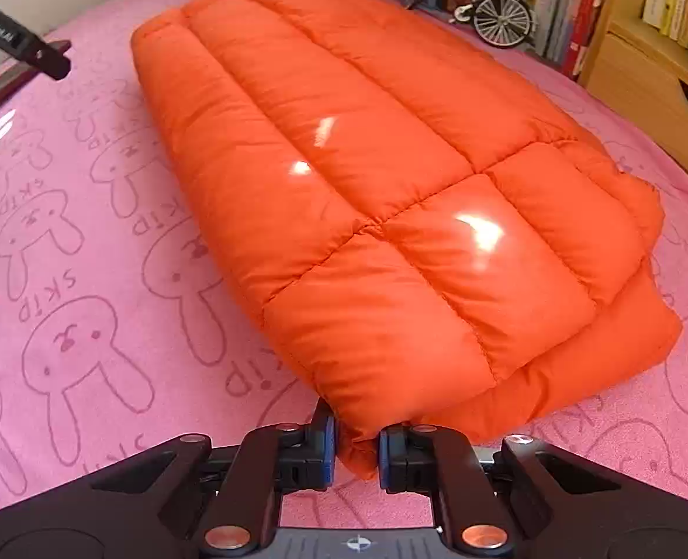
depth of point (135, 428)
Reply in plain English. It's 20.2 cm away.
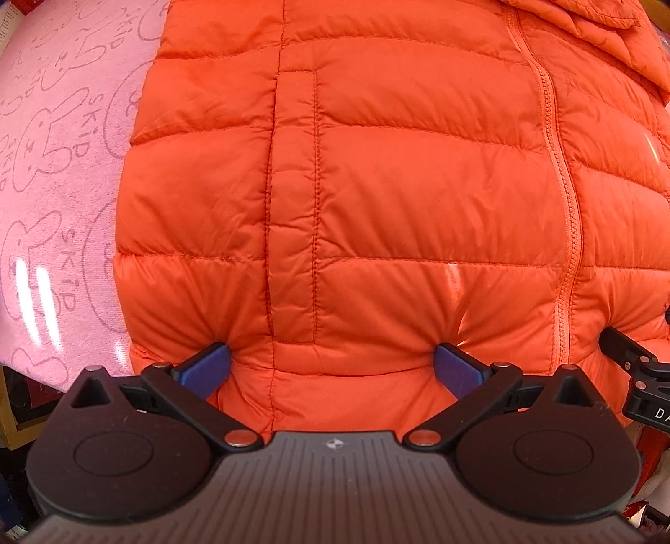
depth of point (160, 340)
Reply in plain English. It's 12.4 cm away.
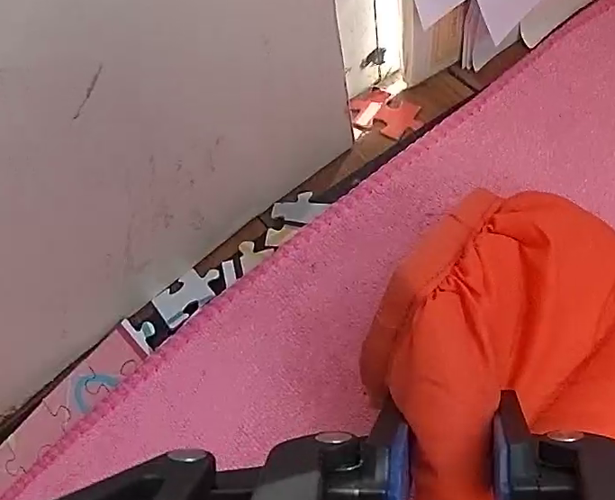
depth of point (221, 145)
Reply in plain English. It's 18.5 cm away.
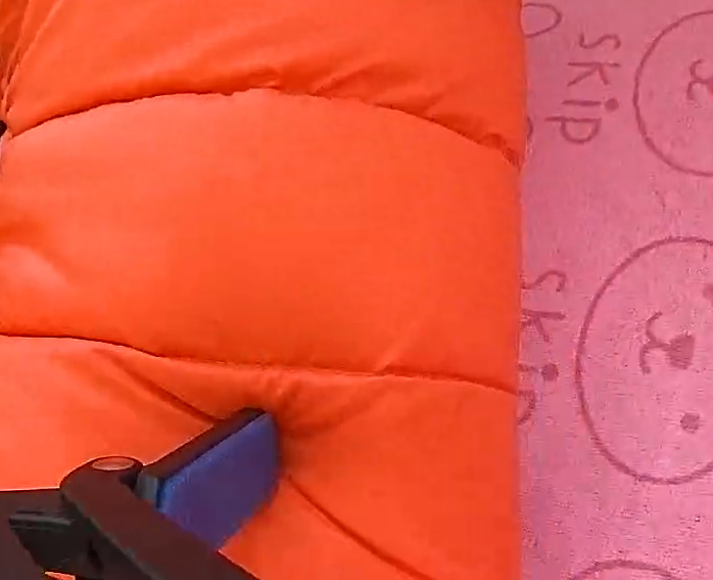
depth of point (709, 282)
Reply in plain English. It's 21.3 cm away.
